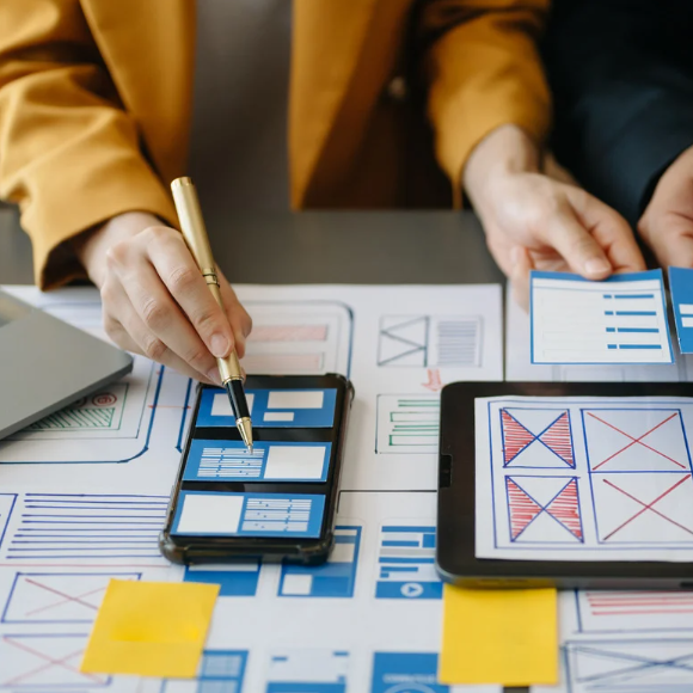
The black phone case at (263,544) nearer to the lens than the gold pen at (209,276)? Yep
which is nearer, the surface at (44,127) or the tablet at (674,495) The tablet at (674,495), by the look of it.
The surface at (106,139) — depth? It's roughly 77.7 centimetres from the lens.
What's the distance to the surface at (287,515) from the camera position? I'd estimate 59.3 centimetres.
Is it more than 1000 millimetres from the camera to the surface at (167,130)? Nope
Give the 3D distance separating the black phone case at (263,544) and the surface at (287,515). Roughly 1.9 centimetres in a straight line.
